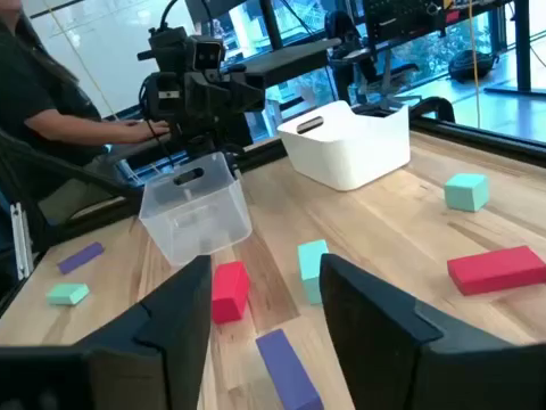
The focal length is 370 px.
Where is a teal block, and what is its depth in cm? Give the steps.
Position in the image: (468, 187)
Edges: (466, 174), (466, 210)
Span in the image = 210 - 174 = 36 px
Actual span ≈ 3.8 cm
Depth = focal length * actual span / span in the image = 370 * 3.8 / 36 = 39.1 cm
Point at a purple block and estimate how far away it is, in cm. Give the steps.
Position in the image: (93, 251)
Edges: (61, 269), (101, 246)
Span in the image = sqrt((101 - 61)^2 + (269 - 246)^2) = 46 px
Actual span ≈ 7.3 cm
Depth = focal length * actual span / span in the image = 370 * 7.3 / 46 = 58.7 cm
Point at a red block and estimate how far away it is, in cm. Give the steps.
Position in the image: (507, 268)
Edges: (495, 250), (501, 289)
Span in the image = sqrt((501 - 495)^2 + (289 - 250)^2) = 39 px
Actual span ≈ 3.2 cm
Depth = focal length * actual span / span in the image = 370 * 3.2 / 39 = 30.4 cm
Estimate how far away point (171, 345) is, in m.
0.06
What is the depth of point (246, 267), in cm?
44.3
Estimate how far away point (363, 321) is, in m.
0.08
